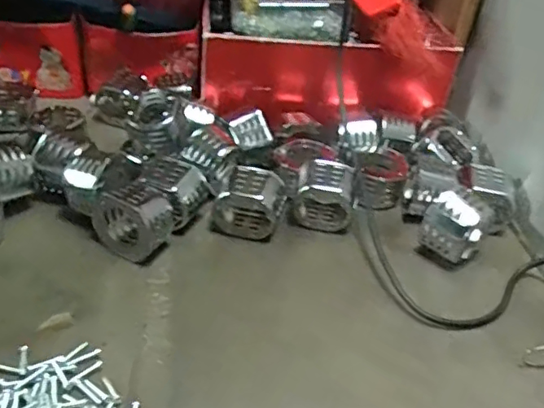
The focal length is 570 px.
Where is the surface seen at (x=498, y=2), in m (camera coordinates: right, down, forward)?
(0.229, -0.204, 0.587)

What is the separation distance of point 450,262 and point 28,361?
332 millimetres

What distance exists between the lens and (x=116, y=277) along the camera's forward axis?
428 mm

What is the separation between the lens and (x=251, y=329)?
41.4cm

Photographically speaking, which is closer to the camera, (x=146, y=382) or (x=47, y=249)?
(x=146, y=382)

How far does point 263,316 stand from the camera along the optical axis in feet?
1.397

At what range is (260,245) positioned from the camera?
19.21 inches

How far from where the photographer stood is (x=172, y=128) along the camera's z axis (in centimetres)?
50.7

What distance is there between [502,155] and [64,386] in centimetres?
44.5

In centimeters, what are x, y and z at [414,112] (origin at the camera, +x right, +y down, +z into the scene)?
(15.7, -10.1, 63.7)

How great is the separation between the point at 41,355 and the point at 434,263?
1.040 ft

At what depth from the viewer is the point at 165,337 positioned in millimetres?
393

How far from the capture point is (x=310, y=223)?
50.1 cm

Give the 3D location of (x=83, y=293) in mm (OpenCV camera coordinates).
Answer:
(-137, 65, 410)

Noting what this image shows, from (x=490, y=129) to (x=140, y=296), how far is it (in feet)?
1.287

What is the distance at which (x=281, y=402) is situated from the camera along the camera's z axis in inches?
14.31

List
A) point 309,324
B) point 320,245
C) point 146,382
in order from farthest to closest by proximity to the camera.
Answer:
point 320,245 > point 309,324 > point 146,382

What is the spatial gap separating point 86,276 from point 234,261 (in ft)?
0.388

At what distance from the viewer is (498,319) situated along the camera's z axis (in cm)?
43.9

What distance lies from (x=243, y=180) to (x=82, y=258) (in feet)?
0.466

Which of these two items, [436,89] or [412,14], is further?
[436,89]

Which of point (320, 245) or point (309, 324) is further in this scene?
point (320, 245)

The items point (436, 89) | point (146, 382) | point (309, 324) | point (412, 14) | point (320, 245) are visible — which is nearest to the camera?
point (146, 382)
